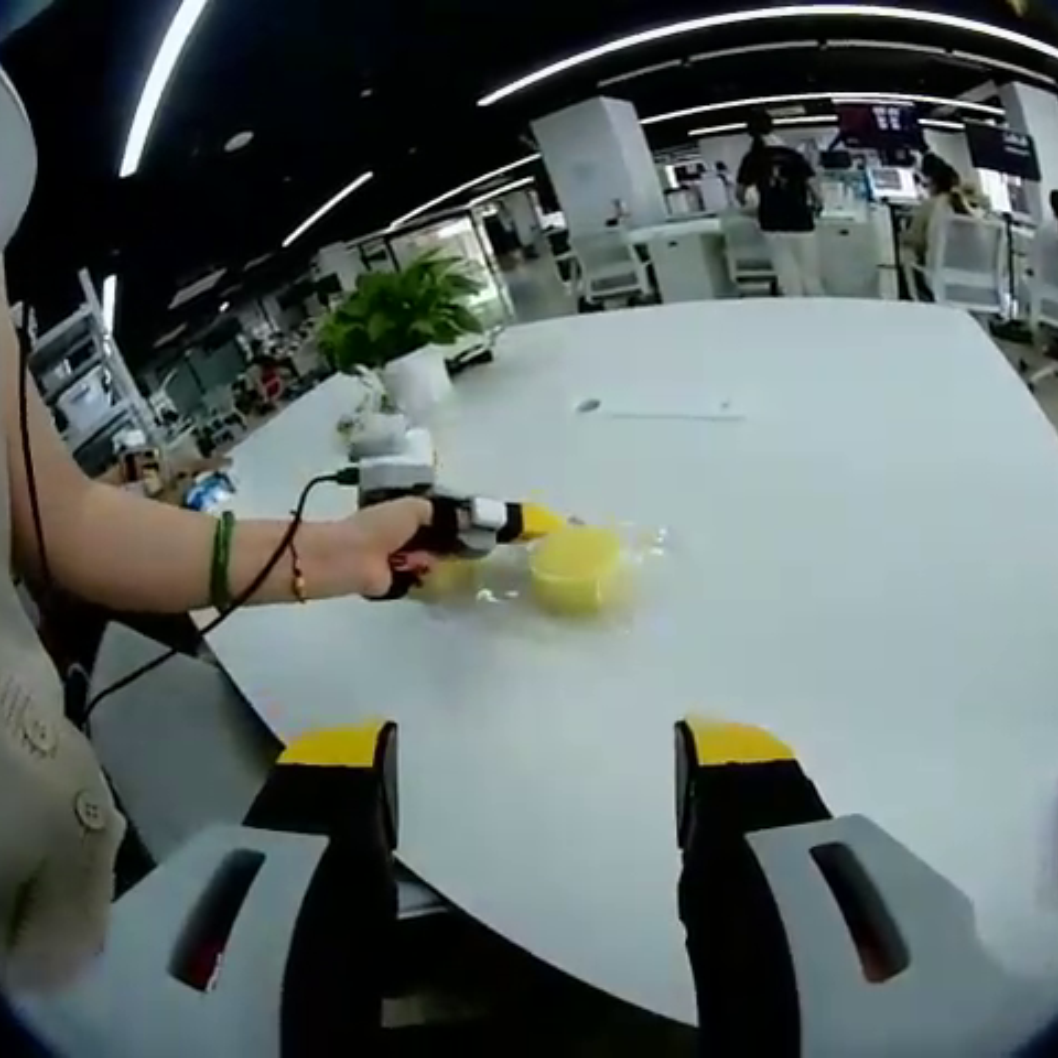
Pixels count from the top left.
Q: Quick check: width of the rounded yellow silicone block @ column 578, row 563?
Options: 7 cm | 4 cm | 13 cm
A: 7 cm
